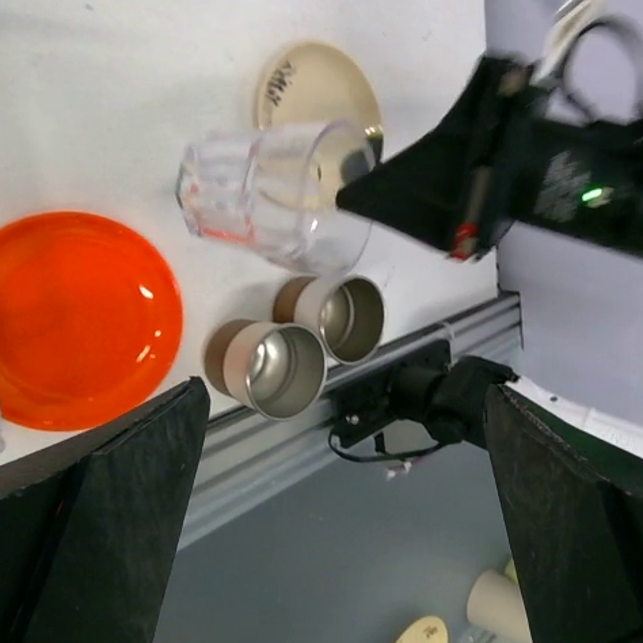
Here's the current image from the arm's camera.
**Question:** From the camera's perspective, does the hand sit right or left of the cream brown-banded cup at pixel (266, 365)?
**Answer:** Right

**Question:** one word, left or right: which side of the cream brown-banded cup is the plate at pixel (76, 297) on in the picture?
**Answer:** Left

